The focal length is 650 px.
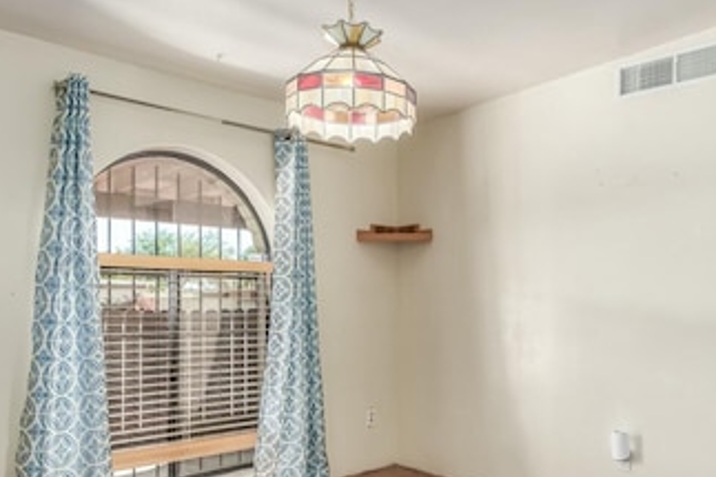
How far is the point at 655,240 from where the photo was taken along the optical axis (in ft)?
11.2

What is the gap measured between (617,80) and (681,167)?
676 mm

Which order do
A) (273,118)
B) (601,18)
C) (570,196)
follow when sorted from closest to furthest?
(601,18)
(570,196)
(273,118)

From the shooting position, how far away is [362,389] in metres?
4.88

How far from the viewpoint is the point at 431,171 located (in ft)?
16.2

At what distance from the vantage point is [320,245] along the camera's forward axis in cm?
478

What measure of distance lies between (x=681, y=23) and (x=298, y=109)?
2085mm

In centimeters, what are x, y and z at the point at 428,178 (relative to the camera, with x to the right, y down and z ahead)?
(56, -44, 495)

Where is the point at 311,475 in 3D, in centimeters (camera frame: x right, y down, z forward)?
(-31, 165, 443)

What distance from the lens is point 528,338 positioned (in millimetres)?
4086

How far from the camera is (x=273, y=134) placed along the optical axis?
4.59m

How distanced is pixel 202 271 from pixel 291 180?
0.83m

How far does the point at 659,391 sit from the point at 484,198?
178 centimetres

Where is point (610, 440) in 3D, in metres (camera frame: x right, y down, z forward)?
(1.46, 1.16, 3.46)

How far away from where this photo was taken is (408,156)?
515 centimetres

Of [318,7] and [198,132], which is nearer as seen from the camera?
[318,7]

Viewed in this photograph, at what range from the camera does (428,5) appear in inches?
124

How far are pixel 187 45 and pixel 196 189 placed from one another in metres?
1.02

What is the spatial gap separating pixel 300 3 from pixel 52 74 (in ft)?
5.01

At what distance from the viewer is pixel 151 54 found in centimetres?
394

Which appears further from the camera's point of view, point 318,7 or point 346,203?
point 346,203

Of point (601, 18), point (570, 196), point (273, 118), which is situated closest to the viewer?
point (601, 18)

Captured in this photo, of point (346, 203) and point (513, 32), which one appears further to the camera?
point (346, 203)
